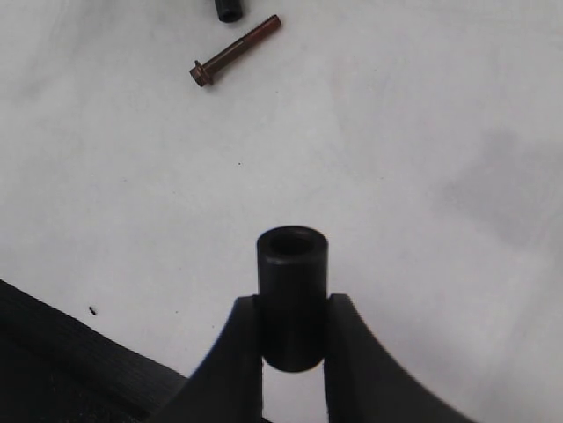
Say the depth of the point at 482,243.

approximately 269 mm

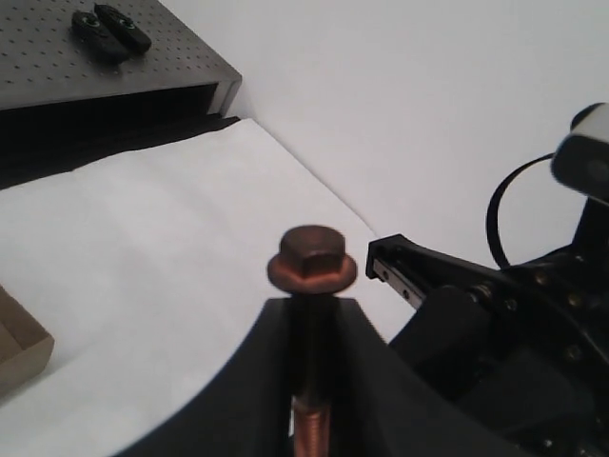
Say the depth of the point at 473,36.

approximately 639 mm

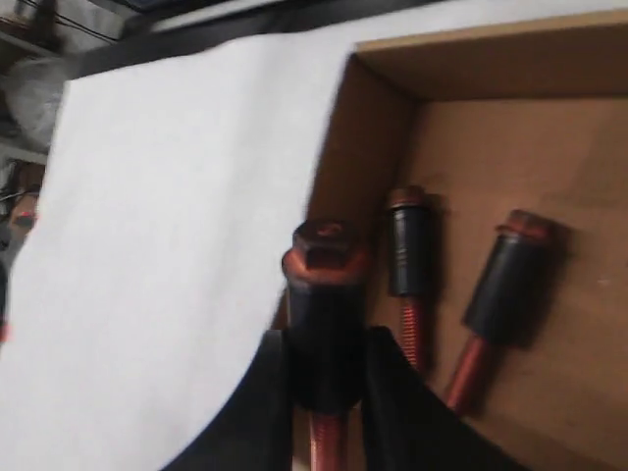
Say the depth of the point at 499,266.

approximately 159 mm

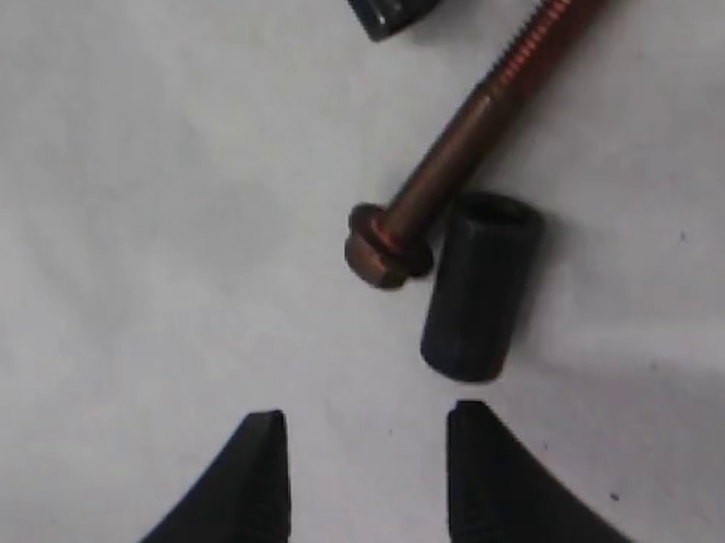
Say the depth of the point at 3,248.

approximately 204 mm

